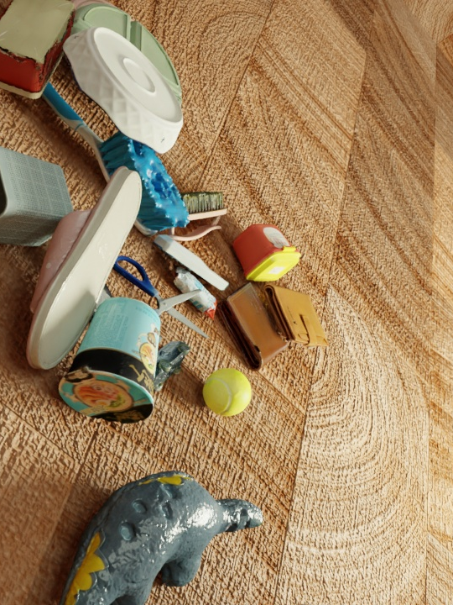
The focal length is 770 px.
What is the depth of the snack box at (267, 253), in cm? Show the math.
Opposite edges: (243, 231), (282, 276)
Physical size ≈ 9.8 cm
Size in pixels = √((282 − 243)² + (276 − 231)²) = 60 px
Distance = focal length × physical size ÷ size in pixels = 770 × 9.8 ÷ 60 = 125.8 cm
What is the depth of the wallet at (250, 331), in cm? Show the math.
Opposite edges: (234, 292), (272, 358)
Physical size ≈ 11.9 cm
Size in pixels = √((272 − 234)² + (358 − 292)²) = 76 px
Distance = focal length × physical size ÷ size in pixels = 770 × 11.9 ÷ 76 = 120.6 cm
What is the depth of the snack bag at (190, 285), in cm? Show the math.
Opposite edges: (175, 269), (215, 312)
Physical size ≈ 8.6 cm
Size in pixels = √((215 − 175)² + (312 − 269)²) = 59 px
Distance = focal length × physical size ÷ size in pixels = 770 × 8.6 ÷ 59 = 112.2 cm
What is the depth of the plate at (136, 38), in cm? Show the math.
Opposite edges: (72, 19), (180, 84)
Physical size ≈ 19.5 cm
Size in pixels = √((180 − 72)² + (84 − 19)²) = 126 px
Distance = focal length × physical size ÷ size in pixels = 770 × 19.5 ÷ 126 = 119.2 cm
